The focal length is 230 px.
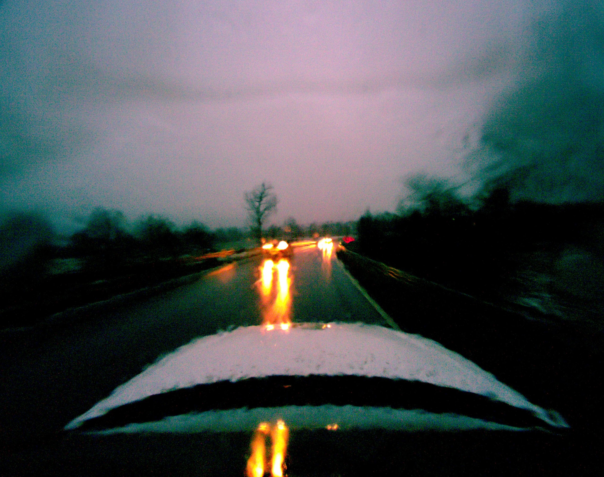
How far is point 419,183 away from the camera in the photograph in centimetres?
1158

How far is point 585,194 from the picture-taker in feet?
17.4

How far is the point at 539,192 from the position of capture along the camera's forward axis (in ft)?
17.1

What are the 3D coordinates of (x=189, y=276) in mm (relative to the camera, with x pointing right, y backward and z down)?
(-4953, -9575, 1649)

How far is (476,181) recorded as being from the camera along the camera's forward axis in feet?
24.4

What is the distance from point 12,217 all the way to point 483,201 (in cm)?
5223

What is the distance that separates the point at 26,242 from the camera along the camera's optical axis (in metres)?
31.1

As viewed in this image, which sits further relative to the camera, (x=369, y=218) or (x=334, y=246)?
(x=369, y=218)

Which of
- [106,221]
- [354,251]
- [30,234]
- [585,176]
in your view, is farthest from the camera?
[106,221]

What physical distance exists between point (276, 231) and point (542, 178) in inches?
1803

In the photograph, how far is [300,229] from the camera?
209ft

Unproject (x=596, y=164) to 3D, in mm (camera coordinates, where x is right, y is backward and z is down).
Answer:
(6120, -4757, -1520)

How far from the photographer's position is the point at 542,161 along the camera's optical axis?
5.26m

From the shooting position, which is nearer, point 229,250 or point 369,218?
point 229,250

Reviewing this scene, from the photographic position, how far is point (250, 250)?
20.0 m

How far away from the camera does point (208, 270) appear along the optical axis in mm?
11269

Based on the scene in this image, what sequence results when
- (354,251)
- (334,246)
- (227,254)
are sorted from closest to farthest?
(354,251), (227,254), (334,246)

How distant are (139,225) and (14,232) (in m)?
26.9

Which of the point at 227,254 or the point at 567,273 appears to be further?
the point at 227,254

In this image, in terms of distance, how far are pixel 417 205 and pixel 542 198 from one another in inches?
268

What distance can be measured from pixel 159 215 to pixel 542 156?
22.8 meters

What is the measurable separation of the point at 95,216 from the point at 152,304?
45.5 meters

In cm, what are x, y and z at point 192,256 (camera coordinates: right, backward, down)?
(-546, -1083, 91)
